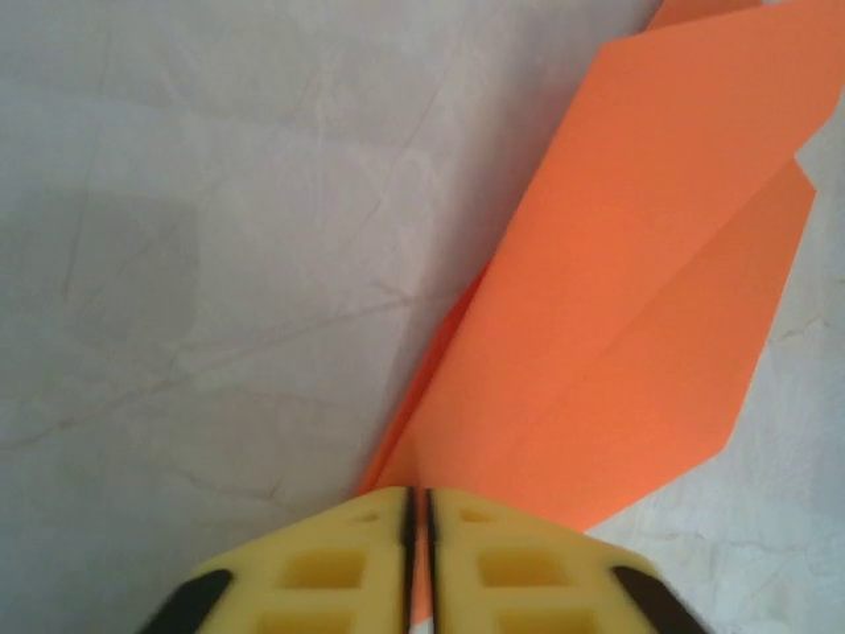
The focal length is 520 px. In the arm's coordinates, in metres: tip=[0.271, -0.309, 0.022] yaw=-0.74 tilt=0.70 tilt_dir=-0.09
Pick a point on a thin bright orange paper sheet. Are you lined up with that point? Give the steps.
Thin bright orange paper sheet: at (585, 375)
Where the gripper would land if lowered straight down: (406, 506)
Offset right in the image ≈ 0.045 m
Offset up in the image ≈ 0.021 m
Image right, in the arm's axes = (cos(yaw), sin(yaw)) = (cos(-0.74), sin(-0.74)) = (0.738, -0.674)
Image up, in the arm's axes = (-sin(yaw), cos(yaw)) = (0.674, 0.738)
Move = offset right * image right + offset up * image up = 0.045 * (0.738, -0.674) + 0.021 * (0.674, 0.738) = (0.047, -0.015) m
Goal = tip + move = (0.271, -0.309) + (0.047, -0.015) = (0.318, -0.324) m
Length of the move = sqrt(0.047^2 + (-0.015)^2) = 0.049 m
Lined up (within 0.02 m)? 0.049 >= 0.02, so no
